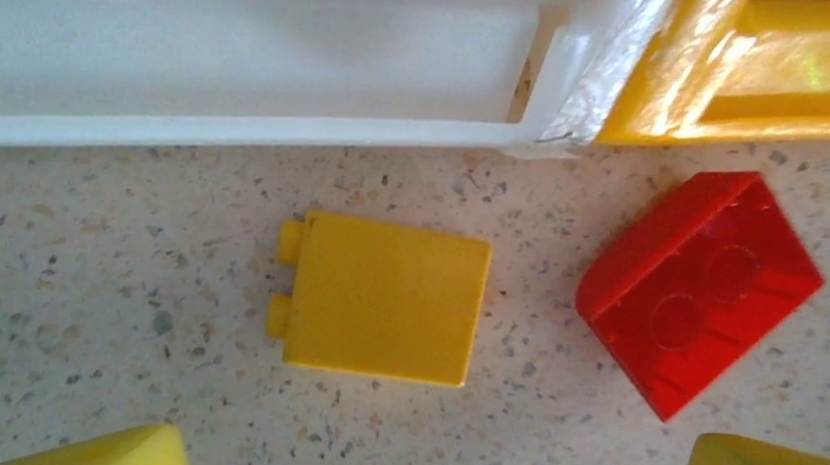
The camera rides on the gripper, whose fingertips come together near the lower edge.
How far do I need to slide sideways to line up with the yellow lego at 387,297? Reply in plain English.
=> Roughly 0.010 meters left for the yellow lego at 387,297.
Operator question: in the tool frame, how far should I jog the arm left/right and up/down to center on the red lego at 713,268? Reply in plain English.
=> In the tool frame, pointing the fingers straight at the red lego at 713,268 calls for a shift of 0.058 meters right and 0.020 meters up.
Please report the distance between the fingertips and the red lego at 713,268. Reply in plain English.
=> About 0.070 meters straight-line.
